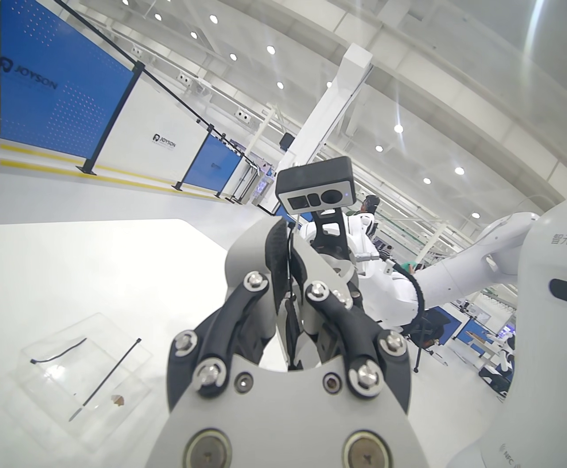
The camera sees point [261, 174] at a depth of 618.6 cm.
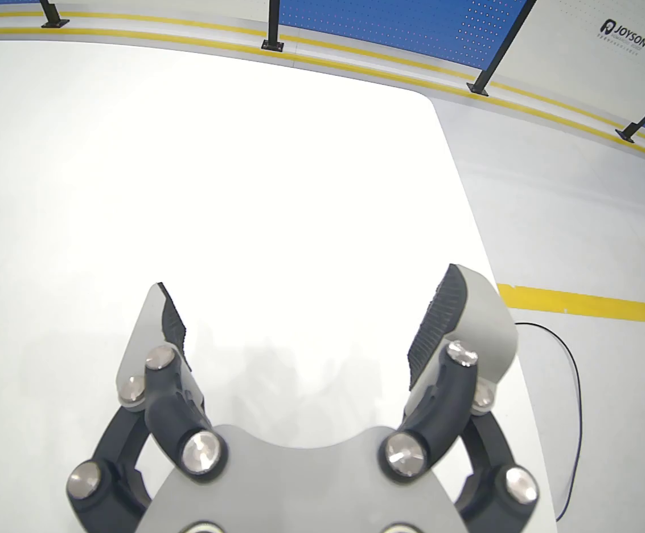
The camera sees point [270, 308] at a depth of 21.0 cm.
